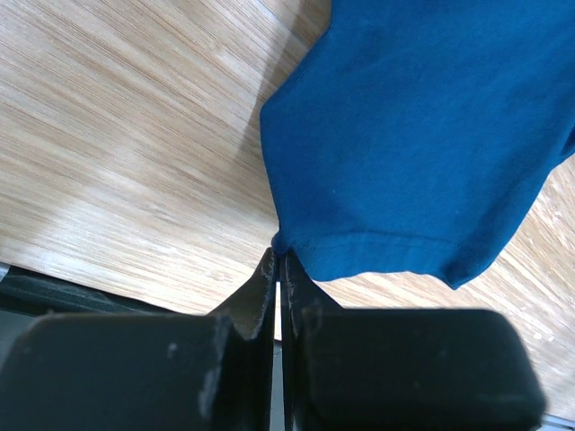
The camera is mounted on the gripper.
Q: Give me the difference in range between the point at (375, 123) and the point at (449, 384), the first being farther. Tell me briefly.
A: 11.6 centimeters behind.
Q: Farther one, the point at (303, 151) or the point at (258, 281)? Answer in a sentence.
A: The point at (303, 151) is farther.
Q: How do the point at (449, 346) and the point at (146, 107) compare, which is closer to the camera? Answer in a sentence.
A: The closer one is the point at (449, 346).
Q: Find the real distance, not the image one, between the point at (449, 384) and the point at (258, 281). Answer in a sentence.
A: That's roughly 8.3 centimeters.
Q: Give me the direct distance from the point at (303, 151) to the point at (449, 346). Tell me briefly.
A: 12.1 centimeters or so.
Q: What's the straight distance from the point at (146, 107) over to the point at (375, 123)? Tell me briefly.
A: approx 8.9 centimeters
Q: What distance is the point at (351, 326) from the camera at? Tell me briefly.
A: Around 3.4 centimeters.
